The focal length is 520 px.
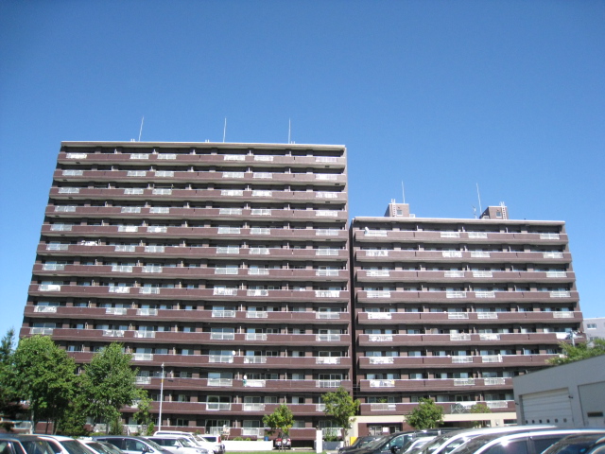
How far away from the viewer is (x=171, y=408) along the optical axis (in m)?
58.3

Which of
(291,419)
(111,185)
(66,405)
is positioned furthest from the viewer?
(111,185)

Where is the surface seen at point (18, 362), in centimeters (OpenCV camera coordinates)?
(-2497, 1192, 4572)

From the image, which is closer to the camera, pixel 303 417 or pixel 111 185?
pixel 303 417

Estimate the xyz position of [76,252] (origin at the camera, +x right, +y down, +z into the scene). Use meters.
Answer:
(-28.70, 3.18, 65.94)

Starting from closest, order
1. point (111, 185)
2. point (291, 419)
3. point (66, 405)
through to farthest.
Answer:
point (66, 405) → point (291, 419) → point (111, 185)

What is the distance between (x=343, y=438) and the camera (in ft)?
189

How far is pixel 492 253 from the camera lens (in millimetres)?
69438

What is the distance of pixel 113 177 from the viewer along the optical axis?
231 ft

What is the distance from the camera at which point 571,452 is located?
972 cm

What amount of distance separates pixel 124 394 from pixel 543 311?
2039 inches

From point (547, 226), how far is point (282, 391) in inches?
1712

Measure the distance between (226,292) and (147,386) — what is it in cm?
1388

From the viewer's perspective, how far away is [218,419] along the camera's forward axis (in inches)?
2343

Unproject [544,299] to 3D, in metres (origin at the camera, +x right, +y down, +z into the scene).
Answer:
(31.23, 9.35, 67.25)

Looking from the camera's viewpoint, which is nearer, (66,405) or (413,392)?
(66,405)

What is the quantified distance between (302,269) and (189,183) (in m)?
19.8

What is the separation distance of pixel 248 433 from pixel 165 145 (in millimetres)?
39518

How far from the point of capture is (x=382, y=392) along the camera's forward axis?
61.8 meters

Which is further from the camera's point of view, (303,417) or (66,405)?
(303,417)

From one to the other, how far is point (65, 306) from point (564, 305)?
63.6 m

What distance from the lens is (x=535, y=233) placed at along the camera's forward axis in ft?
236

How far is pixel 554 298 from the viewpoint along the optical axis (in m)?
67.5
